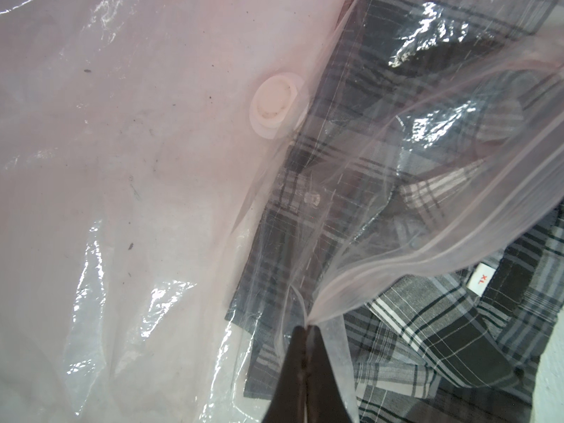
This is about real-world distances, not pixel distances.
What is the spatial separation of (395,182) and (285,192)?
8.1 cm

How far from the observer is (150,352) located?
223 mm

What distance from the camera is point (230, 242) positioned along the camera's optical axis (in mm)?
211

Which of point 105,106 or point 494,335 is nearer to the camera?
point 494,335

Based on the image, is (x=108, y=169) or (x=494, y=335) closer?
(x=494, y=335)

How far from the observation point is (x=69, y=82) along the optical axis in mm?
241

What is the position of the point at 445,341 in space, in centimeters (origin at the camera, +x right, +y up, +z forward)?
(10.5, -7.8, 14.4)

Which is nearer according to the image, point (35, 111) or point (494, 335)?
point (494, 335)

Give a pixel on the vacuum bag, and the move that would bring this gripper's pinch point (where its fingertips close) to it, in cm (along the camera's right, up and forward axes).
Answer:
(109, 182), offset (-16.6, 7.4, 13.6)

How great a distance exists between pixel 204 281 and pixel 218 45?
0.197 m

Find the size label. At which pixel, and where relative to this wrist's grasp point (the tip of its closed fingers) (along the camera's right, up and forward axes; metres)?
(483, 284), offset (0.124, 0.004, 0.050)

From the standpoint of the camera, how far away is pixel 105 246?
0.759 ft

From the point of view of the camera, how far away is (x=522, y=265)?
0.143 m

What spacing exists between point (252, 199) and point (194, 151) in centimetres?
6.7

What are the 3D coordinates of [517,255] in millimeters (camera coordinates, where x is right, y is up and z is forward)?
(155, -27, 143)

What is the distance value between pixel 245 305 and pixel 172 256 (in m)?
0.078

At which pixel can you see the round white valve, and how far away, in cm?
(277,106), 20.5 cm

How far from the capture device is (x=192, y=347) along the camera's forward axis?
21.6 centimetres

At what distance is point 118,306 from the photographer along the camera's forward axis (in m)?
0.228

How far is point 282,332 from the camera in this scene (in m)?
0.193
